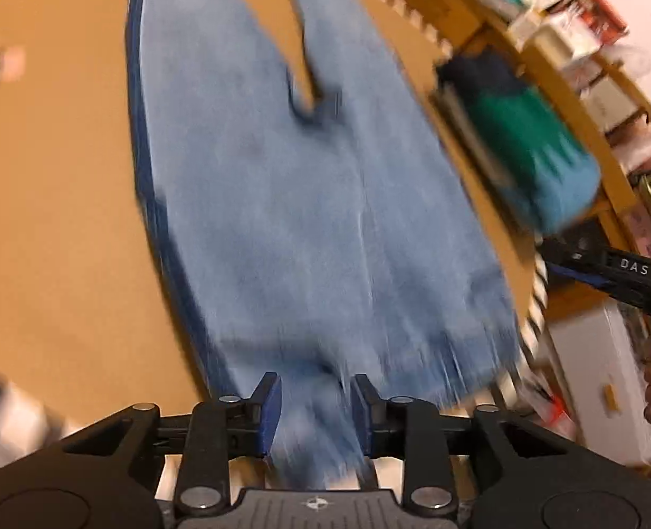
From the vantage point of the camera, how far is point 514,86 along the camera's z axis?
19.61 inches

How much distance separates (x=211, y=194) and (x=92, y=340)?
0.432 ft

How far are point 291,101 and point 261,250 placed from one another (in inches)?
6.81

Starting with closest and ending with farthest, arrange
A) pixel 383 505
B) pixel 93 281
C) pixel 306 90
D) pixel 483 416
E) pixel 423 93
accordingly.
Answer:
1. pixel 383 505
2. pixel 483 416
3. pixel 93 281
4. pixel 306 90
5. pixel 423 93

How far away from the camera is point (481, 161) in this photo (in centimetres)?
50.2

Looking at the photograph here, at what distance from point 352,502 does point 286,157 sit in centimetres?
30.0

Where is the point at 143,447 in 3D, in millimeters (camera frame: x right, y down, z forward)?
(-40, 40, 75)

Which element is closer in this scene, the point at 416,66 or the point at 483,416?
the point at 483,416

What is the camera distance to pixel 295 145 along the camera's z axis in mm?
336

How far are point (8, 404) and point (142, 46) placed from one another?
12.74 inches

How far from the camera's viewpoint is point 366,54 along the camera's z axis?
48.8 centimetres

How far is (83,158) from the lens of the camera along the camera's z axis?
262 millimetres

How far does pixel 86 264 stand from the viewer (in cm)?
23.5

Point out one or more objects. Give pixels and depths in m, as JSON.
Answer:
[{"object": "round brown table", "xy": [24, 237], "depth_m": 0.216}]

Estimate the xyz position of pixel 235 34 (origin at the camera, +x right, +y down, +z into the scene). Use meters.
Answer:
(-0.096, -0.251, 0.372)

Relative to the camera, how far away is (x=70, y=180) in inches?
9.84

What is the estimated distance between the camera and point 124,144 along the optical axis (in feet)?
0.935

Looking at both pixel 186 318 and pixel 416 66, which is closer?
pixel 186 318
